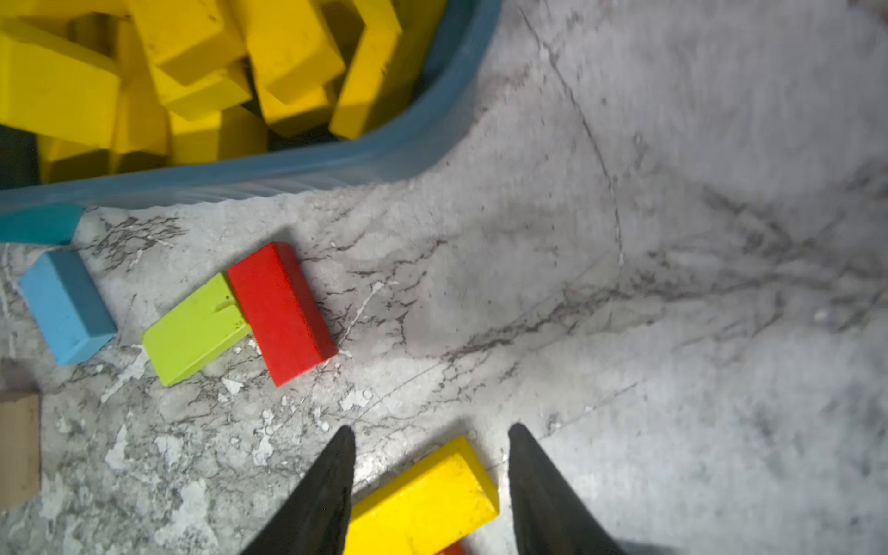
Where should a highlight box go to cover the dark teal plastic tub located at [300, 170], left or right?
left

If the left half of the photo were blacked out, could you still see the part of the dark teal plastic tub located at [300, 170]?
no

